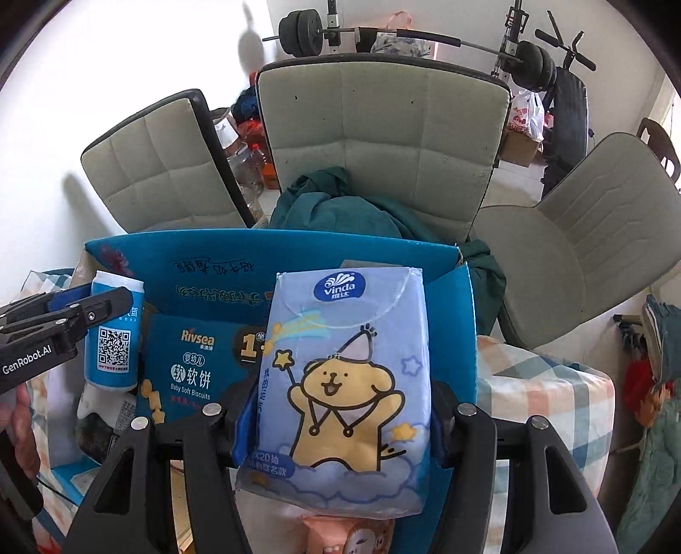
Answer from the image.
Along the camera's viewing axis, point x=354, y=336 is 8.9cm out.
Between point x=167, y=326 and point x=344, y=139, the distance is 35.9cm.
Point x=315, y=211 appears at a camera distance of 33.8cm.
